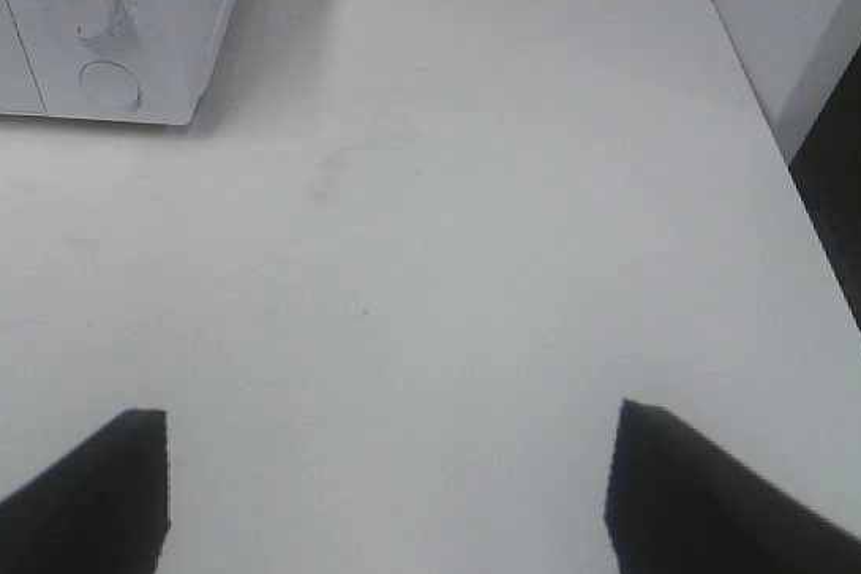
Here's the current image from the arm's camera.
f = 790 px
the round button at x=111, y=84 lateral offset from jaws: left by 0.164 meters
the white microwave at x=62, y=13 lateral offset from jaws: left by 0.172 meters
lens-to-round button at x=111, y=84 distance: 0.492 meters
